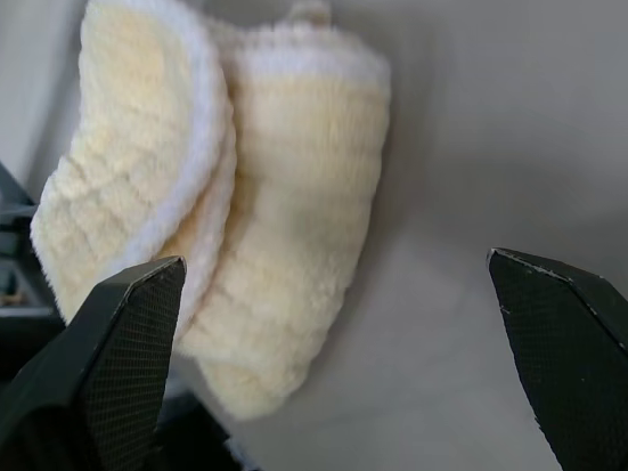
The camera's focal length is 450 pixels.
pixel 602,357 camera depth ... 66 millimetres.
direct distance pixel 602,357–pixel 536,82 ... 67 millimetres.
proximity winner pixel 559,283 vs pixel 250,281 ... Pixel 559,283.
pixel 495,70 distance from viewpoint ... 112 millimetres.
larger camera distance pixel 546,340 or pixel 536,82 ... Pixel 536,82.
